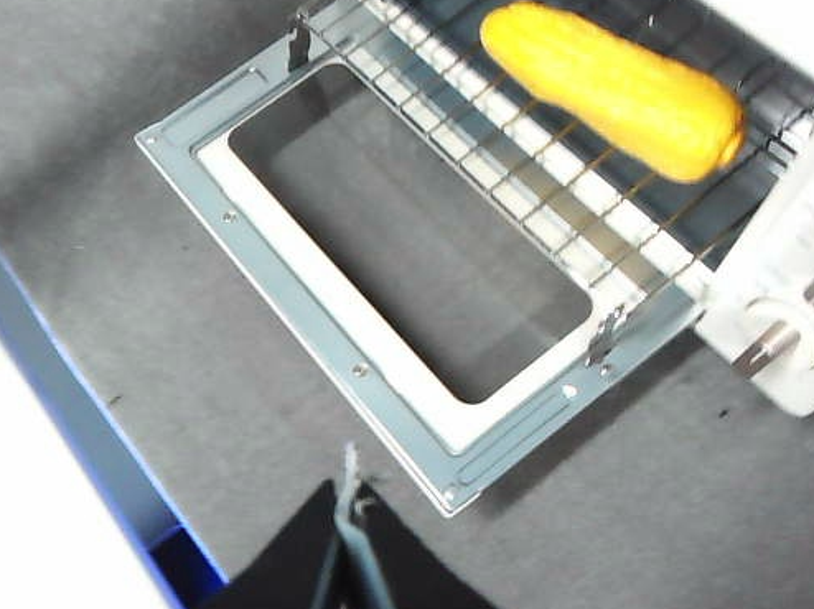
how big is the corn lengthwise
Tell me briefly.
I'd guess 13.1 centimetres.
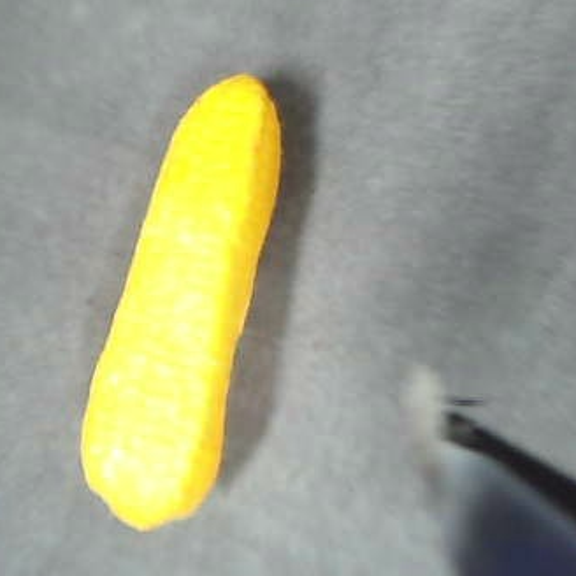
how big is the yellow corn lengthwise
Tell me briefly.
I'd guess 13.7 centimetres.
